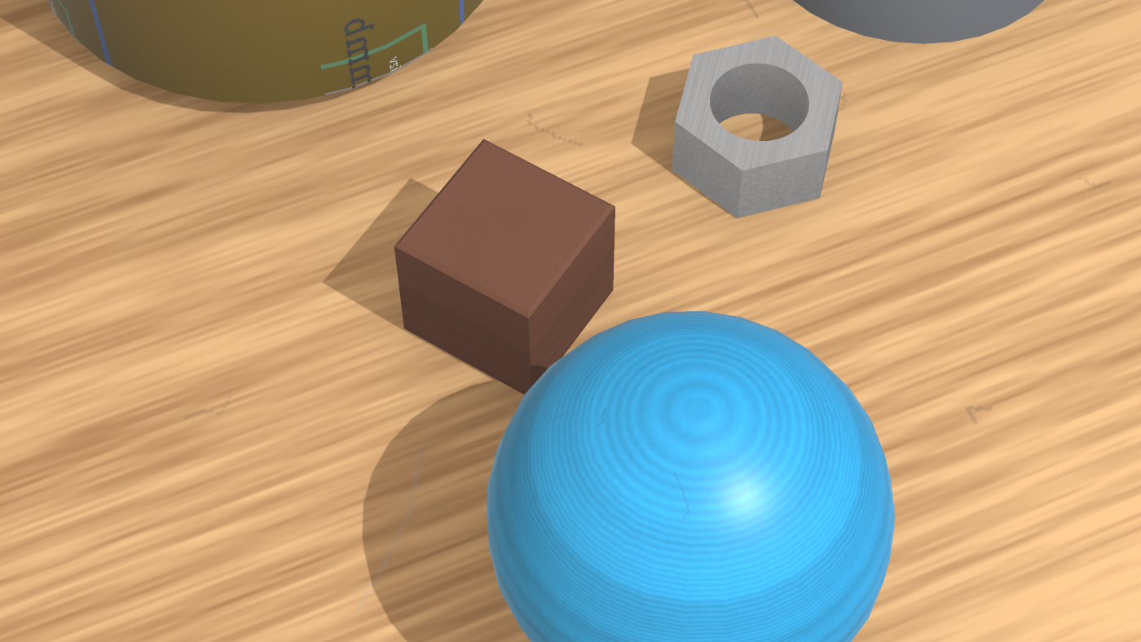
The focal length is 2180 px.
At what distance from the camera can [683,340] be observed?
11.46 inches

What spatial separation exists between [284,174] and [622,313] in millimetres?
64

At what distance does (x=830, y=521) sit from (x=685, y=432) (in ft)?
0.074

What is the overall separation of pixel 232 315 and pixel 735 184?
3.37 inches

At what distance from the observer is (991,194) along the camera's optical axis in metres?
0.371

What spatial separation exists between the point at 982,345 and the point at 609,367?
0.293 feet

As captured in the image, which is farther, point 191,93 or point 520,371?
point 191,93

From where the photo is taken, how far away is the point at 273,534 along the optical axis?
0.336m

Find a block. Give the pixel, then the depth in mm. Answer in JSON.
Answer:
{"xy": [506, 266], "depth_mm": 333}

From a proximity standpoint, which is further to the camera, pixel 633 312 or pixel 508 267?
pixel 633 312

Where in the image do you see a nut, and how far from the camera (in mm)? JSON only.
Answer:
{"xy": [757, 90], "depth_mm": 375}

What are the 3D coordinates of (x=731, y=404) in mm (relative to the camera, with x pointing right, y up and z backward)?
(21, -11, -282)

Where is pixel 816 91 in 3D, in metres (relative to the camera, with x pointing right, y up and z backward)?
(0.041, 0.038, -0.366)

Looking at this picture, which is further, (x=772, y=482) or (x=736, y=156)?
(x=736, y=156)

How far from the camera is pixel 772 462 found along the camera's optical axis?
0.280 meters

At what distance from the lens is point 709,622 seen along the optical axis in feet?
0.917

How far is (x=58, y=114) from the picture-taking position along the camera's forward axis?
380 millimetres

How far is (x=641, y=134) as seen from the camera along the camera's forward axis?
14.87 inches

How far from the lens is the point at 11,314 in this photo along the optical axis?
358 millimetres
